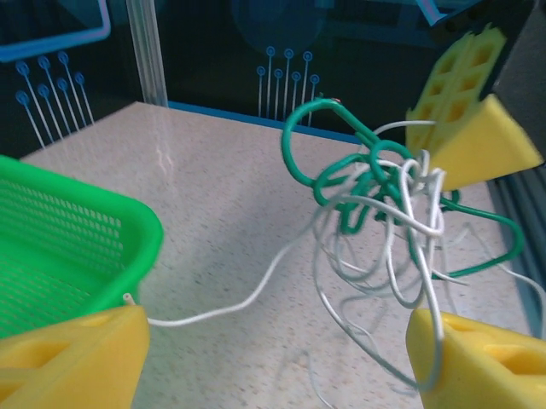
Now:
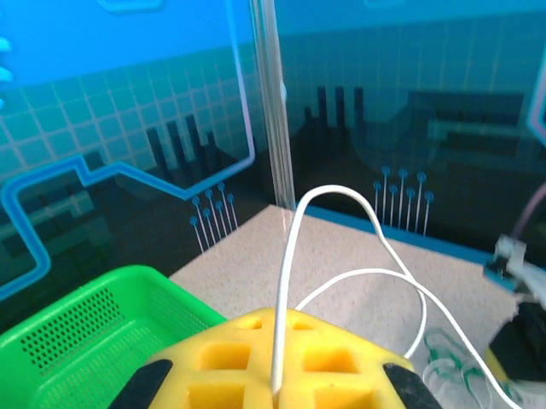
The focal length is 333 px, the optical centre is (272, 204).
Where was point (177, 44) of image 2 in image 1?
out of view
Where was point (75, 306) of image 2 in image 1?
out of view
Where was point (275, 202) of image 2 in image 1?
[142, 98]
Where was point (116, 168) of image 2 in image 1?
out of view
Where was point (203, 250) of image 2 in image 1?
[44, 144]
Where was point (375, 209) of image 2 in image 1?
[259, 98]
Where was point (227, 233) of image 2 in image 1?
[79, 127]
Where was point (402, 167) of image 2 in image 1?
[287, 45]
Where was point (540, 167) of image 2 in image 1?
[417, 37]
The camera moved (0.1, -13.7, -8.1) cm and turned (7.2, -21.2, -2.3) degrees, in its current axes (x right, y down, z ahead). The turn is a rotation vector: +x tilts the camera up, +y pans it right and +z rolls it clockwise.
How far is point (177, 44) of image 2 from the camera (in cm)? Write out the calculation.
Match in image 1: out of view, so can't triangulate
Depth ≈ 58.6 cm
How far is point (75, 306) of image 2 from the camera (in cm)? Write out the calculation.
Match in image 1: out of view, so can't triangulate
Depth ≈ 51.2 cm
